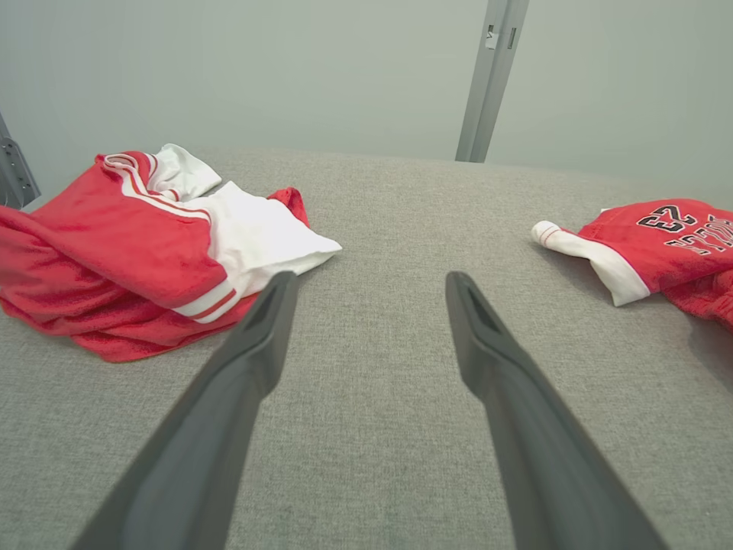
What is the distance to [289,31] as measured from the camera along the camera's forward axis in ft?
1.98

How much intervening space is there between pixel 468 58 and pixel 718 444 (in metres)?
0.66

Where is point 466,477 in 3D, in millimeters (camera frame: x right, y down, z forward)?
(48, 97, 181)

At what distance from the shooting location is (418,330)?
0.24 meters

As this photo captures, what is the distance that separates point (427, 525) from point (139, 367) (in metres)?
0.17

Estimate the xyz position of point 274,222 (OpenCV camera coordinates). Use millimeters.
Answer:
(-67, -38, 272)

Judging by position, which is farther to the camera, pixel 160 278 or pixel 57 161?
pixel 57 161

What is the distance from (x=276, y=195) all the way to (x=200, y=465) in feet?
0.88

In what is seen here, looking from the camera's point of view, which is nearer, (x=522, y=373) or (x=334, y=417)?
(x=522, y=373)

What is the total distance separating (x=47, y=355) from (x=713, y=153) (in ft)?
3.89

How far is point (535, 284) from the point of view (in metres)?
0.28

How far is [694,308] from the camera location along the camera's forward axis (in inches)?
10.19

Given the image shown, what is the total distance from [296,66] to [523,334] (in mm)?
610

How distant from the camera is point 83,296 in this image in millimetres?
194

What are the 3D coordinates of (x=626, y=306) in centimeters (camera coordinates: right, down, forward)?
(18.6, 2.3, 26.8)

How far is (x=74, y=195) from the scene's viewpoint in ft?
0.88

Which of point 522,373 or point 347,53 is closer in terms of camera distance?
point 522,373

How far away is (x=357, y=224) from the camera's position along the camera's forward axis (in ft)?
1.04

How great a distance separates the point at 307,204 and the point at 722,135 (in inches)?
38.39

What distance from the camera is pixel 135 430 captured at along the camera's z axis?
18.1cm

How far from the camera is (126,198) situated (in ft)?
0.81

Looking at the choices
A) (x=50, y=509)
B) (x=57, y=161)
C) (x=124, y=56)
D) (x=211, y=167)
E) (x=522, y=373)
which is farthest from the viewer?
(x=57, y=161)

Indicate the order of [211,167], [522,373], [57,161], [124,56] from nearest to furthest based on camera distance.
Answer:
1. [522,373]
2. [211,167]
3. [124,56]
4. [57,161]
